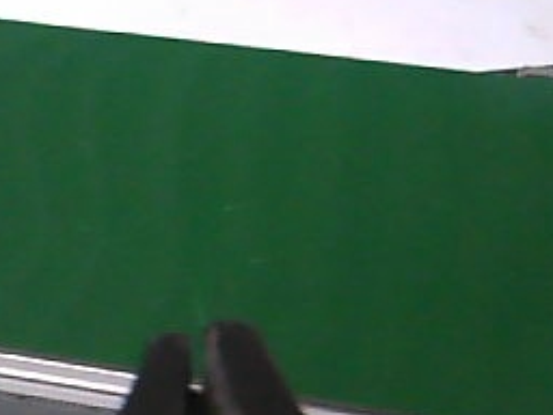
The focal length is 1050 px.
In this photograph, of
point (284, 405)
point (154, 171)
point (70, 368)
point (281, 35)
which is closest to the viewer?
point (284, 405)

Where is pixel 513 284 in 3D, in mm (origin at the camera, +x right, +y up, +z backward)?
(72, -23, -330)

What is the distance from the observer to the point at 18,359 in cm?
31.4

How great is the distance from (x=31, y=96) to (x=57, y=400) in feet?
0.387

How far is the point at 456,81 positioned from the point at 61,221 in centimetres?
15.1

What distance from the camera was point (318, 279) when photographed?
0.331m

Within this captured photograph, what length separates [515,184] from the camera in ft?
1.170

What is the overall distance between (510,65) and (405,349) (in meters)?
0.213

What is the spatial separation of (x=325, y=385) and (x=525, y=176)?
0.106 m

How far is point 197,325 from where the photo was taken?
0.319 meters

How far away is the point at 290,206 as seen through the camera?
13.76 inches

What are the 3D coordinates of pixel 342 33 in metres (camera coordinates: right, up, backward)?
(0.032, 0.083, -0.504)

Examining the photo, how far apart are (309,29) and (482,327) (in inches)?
8.90

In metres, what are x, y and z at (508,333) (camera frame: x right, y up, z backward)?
(0.067, -0.036, -0.319)

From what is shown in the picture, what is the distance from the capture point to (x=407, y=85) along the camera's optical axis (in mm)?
386

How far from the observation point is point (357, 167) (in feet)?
1.184

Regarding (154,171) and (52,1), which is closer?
(154,171)

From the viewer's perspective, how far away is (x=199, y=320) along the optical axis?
1.051ft

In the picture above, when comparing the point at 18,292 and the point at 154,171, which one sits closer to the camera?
the point at 18,292

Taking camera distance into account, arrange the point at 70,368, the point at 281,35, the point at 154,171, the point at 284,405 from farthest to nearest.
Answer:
the point at 281,35, the point at 154,171, the point at 70,368, the point at 284,405

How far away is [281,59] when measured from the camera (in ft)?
1.294

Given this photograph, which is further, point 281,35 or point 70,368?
point 281,35

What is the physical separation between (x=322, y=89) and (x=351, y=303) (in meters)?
0.094
